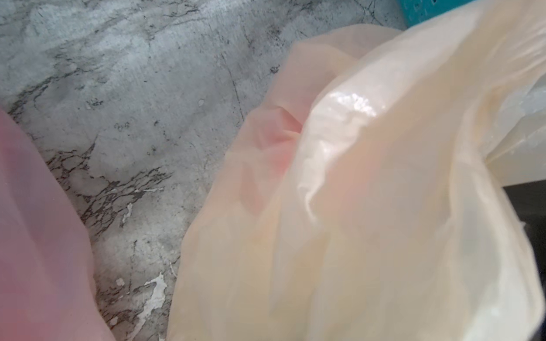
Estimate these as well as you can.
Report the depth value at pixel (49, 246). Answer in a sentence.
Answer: In camera coordinates, pixel (49, 246) has a depth of 6.3 inches.
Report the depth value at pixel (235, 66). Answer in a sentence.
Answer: In camera coordinates, pixel (235, 66) has a depth of 9.0 inches.
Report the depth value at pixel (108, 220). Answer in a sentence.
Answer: In camera coordinates, pixel (108, 220) has a depth of 8.5 inches.
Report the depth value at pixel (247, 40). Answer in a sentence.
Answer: In camera coordinates, pixel (247, 40) has a depth of 9.1 inches.
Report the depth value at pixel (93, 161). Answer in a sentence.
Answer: In camera coordinates, pixel (93, 161) has a depth of 8.6 inches.
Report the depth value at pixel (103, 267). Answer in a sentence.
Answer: In camera coordinates, pixel (103, 267) has a depth of 8.4 inches.
